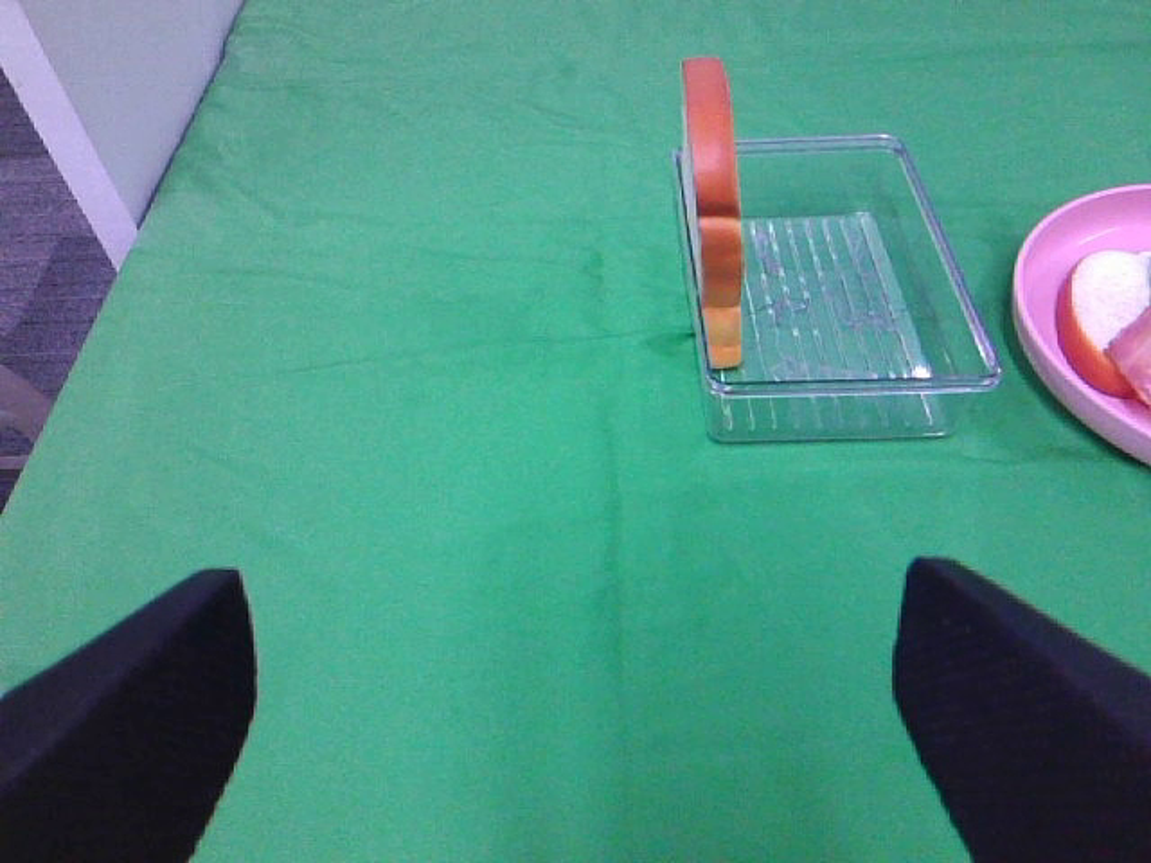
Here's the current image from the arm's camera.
In this photo, of the plate at 1112,216 and the slice at 709,126, the more distant one is the plate.
The overall length of the slice at 709,126 works out to 15.2 centimeters.
The real width of the slice at 709,126 is roughly 2.3 centimeters.
A straight line from the slice at 709,126 to the plate at 1112,216 would be 27.1 centimeters long.
